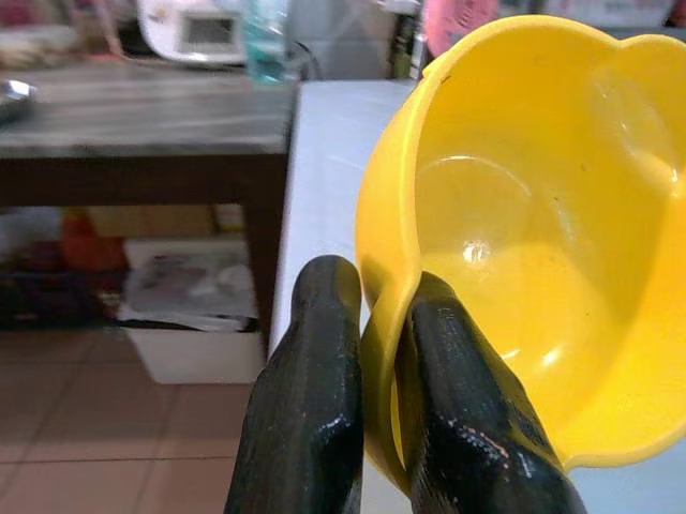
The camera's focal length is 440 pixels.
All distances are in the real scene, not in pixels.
The vector from point (595,245) to point (513,205) has a length of 0.033 m.
A string stretched from point (326,38) to point (636,349) would measure 1.054 m.
Seen from the camera, of point (513,205) and point (326,38) the further one is point (326,38).
Depth comparison of point (636,349) and point (264,70): the farther is point (264,70).
The distance separating point (149,379) and point (313,200) is roughly 0.882 m.
